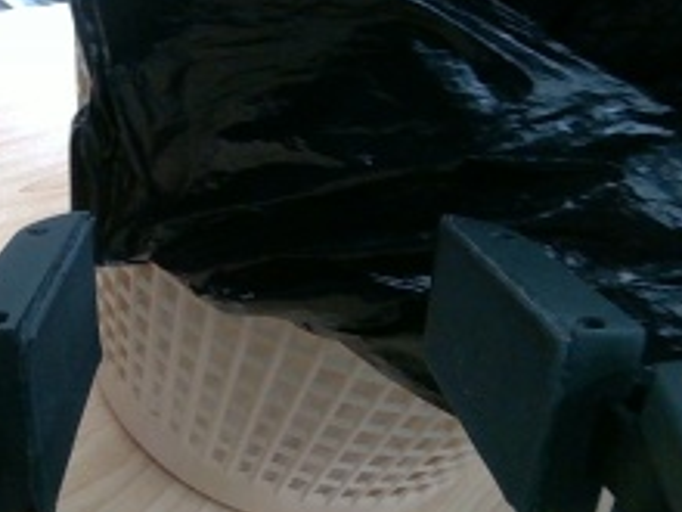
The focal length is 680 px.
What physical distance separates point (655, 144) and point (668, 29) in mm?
19

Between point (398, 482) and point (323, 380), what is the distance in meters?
0.068

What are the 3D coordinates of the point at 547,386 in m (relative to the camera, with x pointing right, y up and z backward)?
(0.024, -0.015, -0.083)

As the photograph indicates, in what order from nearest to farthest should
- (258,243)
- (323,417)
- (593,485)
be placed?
(593,485) < (258,243) < (323,417)

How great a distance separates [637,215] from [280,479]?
6.19 inches

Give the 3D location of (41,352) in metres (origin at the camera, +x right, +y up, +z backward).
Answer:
(-0.036, -0.012, -0.077)

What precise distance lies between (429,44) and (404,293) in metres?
0.043

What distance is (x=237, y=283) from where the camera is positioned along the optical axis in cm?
13.9

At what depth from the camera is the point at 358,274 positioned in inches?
4.94

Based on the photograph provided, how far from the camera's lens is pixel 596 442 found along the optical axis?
85 millimetres

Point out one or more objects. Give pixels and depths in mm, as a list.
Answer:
- grid wall (274, 411): 203 mm

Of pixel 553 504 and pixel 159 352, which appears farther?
pixel 159 352

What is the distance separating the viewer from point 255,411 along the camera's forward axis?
0.205m

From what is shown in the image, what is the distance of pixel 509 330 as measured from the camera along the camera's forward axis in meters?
0.091

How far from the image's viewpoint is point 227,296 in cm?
14.1

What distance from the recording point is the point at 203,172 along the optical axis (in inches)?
5.12

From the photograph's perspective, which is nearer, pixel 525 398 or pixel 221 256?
pixel 525 398

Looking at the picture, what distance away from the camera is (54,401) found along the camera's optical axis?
82 millimetres
